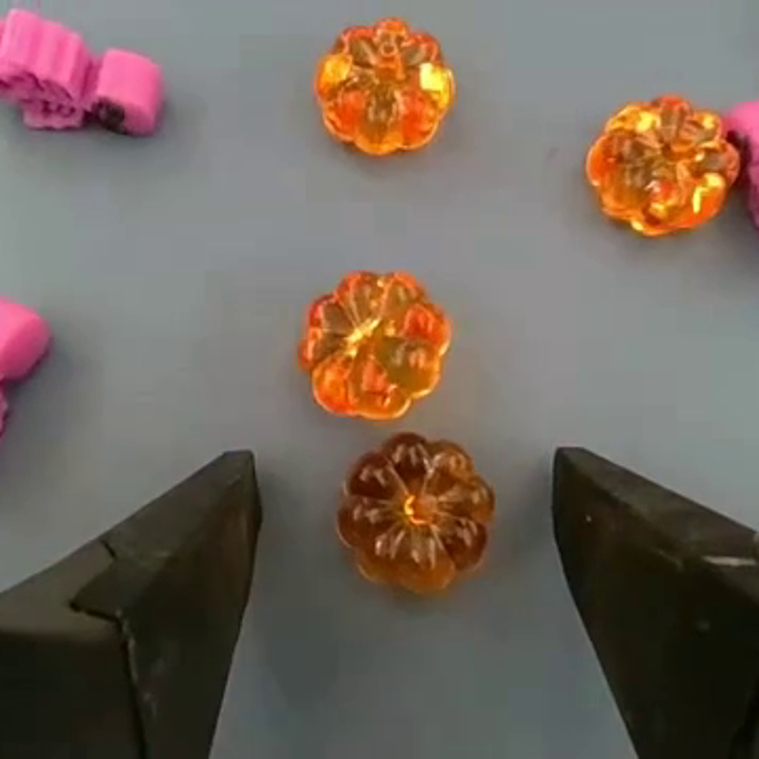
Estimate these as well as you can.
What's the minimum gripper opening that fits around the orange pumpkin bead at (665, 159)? That'd be about 2.2 centimetres.
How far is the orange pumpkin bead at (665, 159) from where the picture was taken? Its depth is about 10.8 centimetres.
